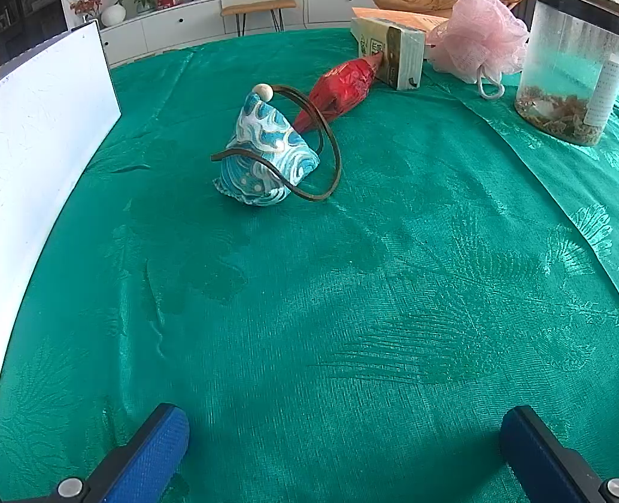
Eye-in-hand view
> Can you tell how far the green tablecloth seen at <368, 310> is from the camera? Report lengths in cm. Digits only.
13.3
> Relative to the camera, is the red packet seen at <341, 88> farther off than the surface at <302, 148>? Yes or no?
yes
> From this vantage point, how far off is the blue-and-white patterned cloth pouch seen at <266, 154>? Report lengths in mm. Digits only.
156
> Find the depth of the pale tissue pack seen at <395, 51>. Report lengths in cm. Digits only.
25.5
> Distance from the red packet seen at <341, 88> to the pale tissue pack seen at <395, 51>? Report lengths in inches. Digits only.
3.0
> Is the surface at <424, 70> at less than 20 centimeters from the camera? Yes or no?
no
